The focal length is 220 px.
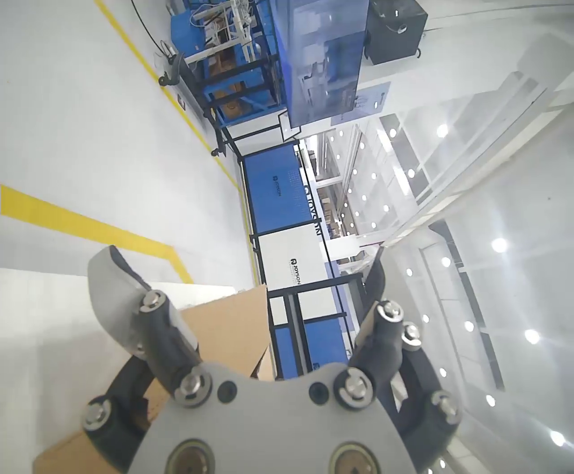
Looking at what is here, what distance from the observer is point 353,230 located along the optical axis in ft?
20.22

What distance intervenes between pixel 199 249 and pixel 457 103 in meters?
5.33

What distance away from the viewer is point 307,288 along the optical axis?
97.2 cm

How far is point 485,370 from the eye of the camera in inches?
151.16

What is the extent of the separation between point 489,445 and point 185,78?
7.25 metres

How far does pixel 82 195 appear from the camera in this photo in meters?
0.91

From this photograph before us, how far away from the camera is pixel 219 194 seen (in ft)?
8.33

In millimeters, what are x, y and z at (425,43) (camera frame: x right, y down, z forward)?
(2139, -2785, 2760)

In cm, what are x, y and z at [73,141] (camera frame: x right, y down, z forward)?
(-90.1, -44.4, 89.9)

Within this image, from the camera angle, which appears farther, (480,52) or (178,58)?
(480,52)

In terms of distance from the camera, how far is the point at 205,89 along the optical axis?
2.32 meters

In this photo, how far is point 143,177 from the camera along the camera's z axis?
132.4 cm

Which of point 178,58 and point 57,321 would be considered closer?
point 57,321

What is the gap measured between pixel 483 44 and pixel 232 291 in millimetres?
4601

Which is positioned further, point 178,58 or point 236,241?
point 236,241

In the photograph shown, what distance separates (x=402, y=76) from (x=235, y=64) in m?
2.27

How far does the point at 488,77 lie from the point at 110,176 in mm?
4992

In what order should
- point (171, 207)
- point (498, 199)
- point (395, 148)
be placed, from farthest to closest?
point (395, 148)
point (498, 199)
point (171, 207)

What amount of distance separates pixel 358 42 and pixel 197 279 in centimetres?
252.8

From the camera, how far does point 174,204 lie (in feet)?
5.24

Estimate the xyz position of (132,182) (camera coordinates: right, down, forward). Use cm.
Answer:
(-82.6, -34.1, 122.6)

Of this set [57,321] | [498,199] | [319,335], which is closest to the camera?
[57,321]

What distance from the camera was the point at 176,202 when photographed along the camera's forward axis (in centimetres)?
164.0
